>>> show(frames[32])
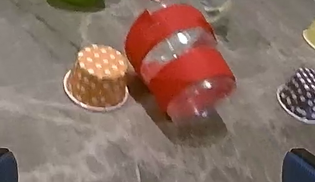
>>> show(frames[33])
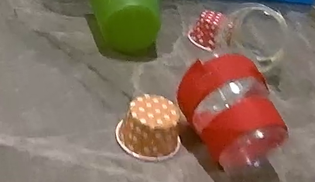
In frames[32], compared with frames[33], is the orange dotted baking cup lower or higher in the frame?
Higher
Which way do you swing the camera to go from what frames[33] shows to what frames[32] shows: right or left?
Right
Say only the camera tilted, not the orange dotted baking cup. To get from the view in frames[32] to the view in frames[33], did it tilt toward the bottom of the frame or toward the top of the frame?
Toward the top of the frame
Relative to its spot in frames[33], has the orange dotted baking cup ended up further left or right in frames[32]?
Left
